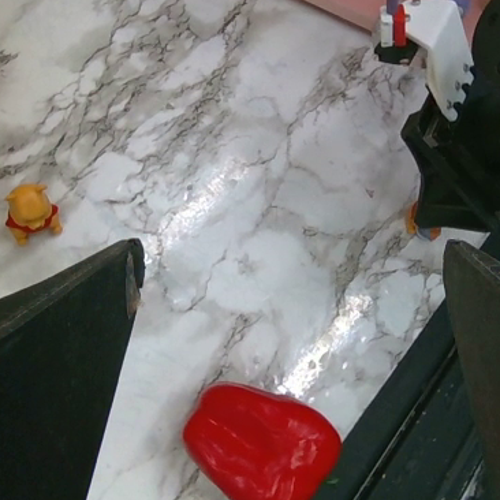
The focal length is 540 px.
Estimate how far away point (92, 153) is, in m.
0.397
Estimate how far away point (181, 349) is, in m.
0.372
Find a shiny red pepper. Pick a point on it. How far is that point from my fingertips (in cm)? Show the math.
Where the fingertips would meet: at (290, 253), depth ≈ 14.9 cm
Shiny red pepper: at (261, 448), depth ≈ 31.3 cm
Ahead = object depth - fingertip depth = 31.3 - 14.9 = 16.4 cm
Right of the fingertips ≈ -2.4 cm
Down from the fingertips ≈ 13.6 cm
Straight-line distance = √(ahead² + right² + down²) = √(16.4² + (-2.4)² + 13.6²) = 21.4 cm
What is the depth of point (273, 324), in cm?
40.1
